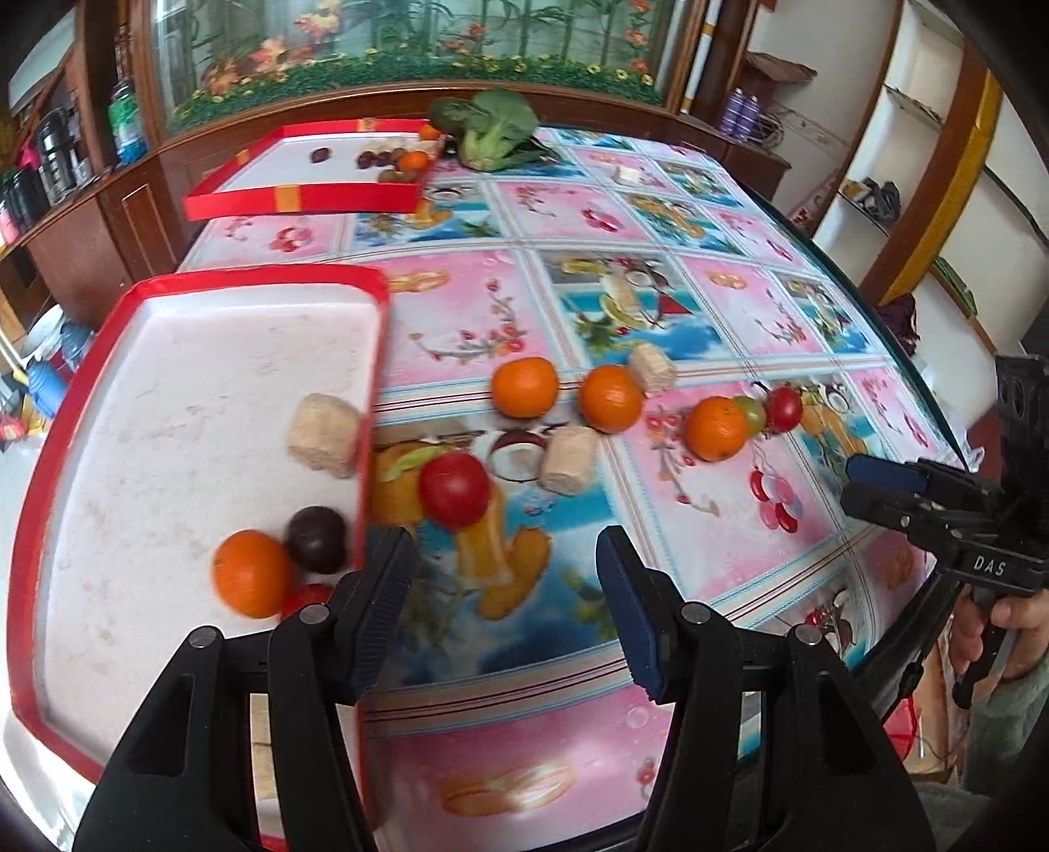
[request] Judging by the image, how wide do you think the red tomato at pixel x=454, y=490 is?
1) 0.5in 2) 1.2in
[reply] 2) 1.2in
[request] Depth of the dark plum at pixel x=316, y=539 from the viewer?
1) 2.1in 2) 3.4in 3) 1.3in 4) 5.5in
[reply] 4) 5.5in
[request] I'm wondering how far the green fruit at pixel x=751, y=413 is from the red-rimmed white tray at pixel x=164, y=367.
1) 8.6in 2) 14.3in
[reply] 2) 14.3in
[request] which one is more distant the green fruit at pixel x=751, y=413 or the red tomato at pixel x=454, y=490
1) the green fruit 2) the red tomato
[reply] 1) the green fruit
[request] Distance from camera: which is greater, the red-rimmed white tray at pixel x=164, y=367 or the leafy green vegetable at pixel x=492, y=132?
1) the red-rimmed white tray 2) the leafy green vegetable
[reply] 2) the leafy green vegetable
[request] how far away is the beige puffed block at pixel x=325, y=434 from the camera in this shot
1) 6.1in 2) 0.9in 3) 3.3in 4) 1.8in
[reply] 1) 6.1in
